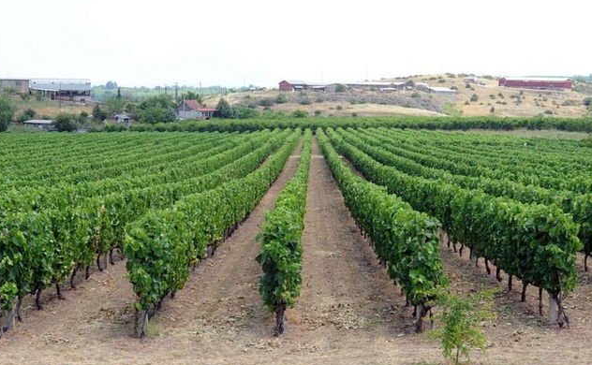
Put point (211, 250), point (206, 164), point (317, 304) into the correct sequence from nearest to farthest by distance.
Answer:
1. point (317, 304)
2. point (211, 250)
3. point (206, 164)

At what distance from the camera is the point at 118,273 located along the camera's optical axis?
21.3 metres

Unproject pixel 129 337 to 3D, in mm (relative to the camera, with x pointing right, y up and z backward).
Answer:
(-3487, -3252, -14953)

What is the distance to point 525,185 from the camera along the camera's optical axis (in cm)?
2895

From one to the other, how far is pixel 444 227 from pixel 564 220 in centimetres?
908

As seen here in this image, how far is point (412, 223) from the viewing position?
15.9 m

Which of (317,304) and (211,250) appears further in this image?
(211,250)

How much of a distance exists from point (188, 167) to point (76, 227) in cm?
2356

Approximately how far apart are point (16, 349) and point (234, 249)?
11941 millimetres

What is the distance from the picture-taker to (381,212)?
19.8 metres

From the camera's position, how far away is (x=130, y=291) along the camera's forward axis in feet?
62.3

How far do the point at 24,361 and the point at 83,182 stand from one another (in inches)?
763

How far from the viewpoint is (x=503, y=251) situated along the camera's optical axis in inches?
688

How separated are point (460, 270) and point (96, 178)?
22464 millimetres

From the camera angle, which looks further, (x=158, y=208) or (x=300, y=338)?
(x=158, y=208)

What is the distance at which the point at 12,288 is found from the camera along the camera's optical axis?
14.7 meters

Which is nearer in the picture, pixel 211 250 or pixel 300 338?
pixel 300 338

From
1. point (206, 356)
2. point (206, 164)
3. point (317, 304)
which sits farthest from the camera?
point (206, 164)

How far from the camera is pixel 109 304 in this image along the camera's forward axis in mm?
17612

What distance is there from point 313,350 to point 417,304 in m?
2.71

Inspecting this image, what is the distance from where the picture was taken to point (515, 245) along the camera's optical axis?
55.3ft

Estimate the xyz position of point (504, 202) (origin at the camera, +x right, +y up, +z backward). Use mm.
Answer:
(5501, -532, -18717)

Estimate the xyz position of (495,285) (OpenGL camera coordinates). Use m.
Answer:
(5.40, -2.81, -19.24)
